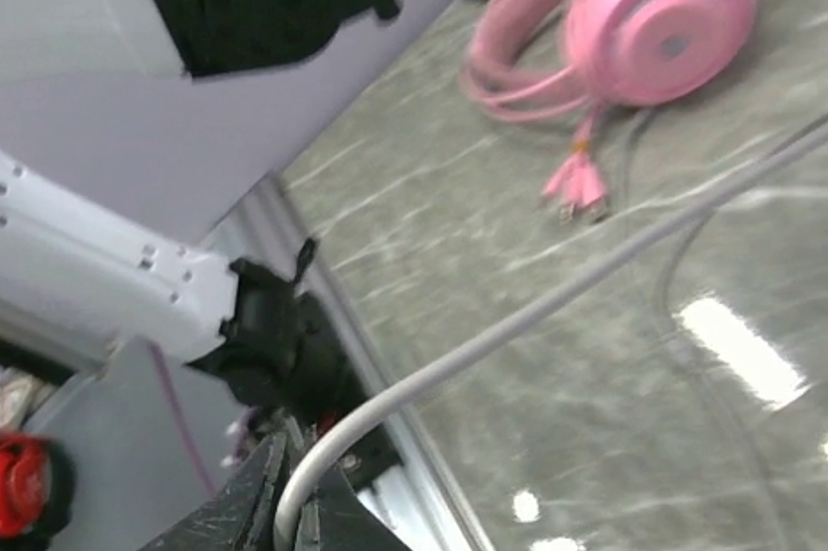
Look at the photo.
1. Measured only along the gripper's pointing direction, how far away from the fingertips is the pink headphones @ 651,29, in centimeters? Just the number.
36.3
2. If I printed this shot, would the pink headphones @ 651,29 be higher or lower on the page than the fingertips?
Higher.
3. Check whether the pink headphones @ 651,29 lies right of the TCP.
Yes.
